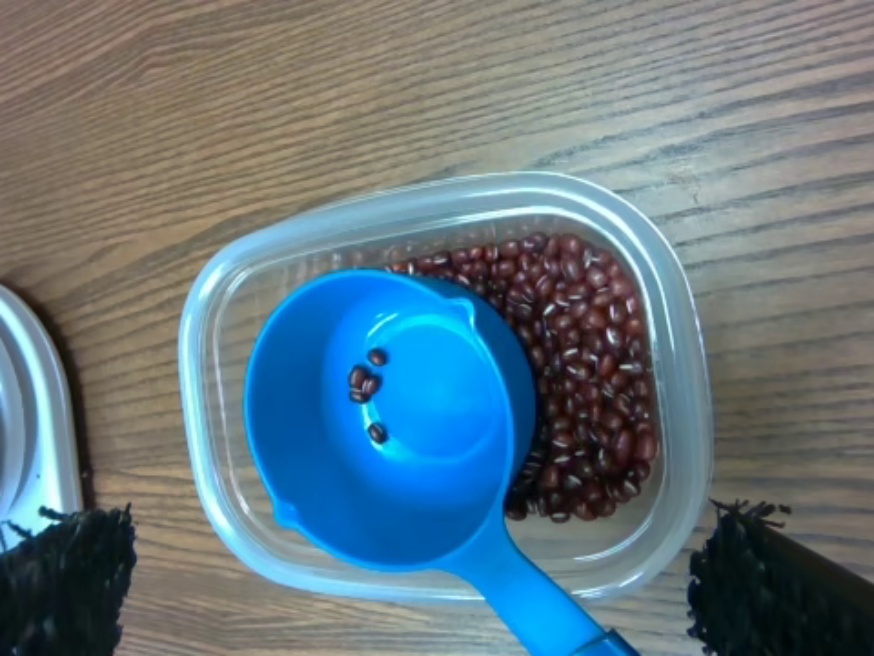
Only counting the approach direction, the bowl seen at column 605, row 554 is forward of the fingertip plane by 1.8 inches.
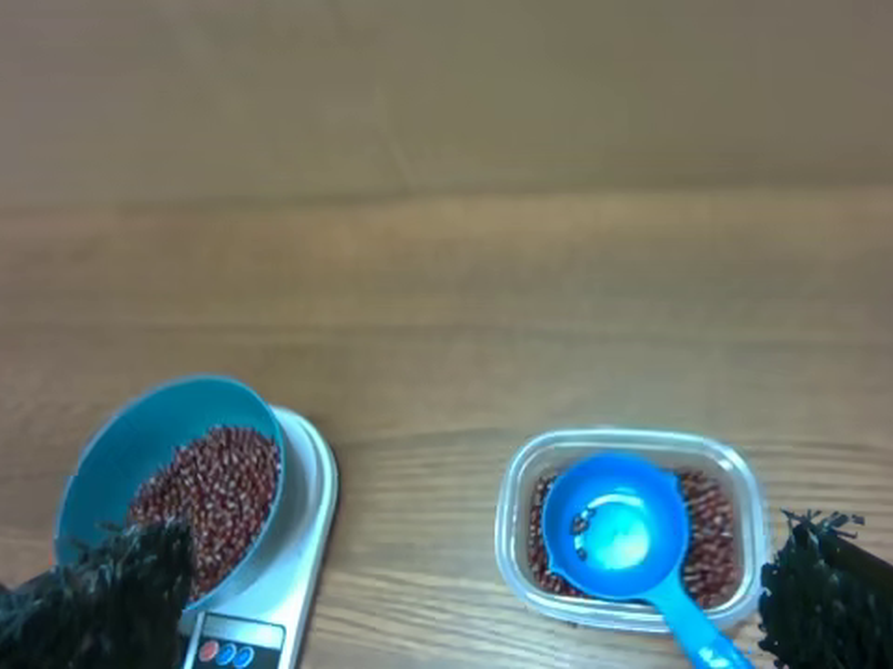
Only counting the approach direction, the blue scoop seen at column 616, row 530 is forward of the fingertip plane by 9.5 inches.
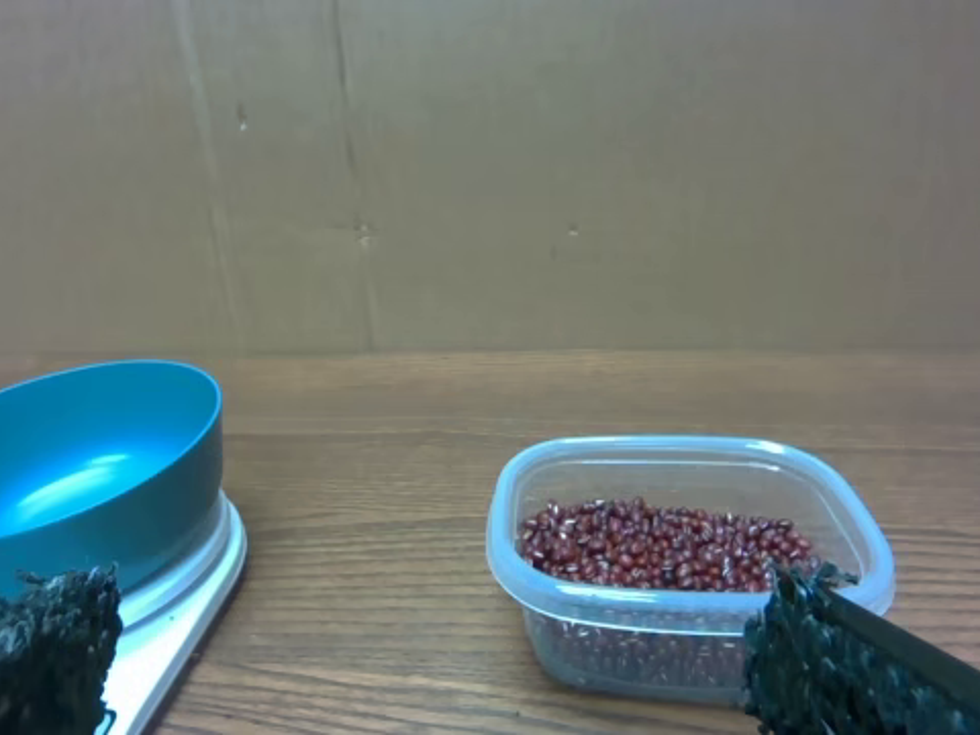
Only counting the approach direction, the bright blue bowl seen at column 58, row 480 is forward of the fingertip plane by 10.1 inches.
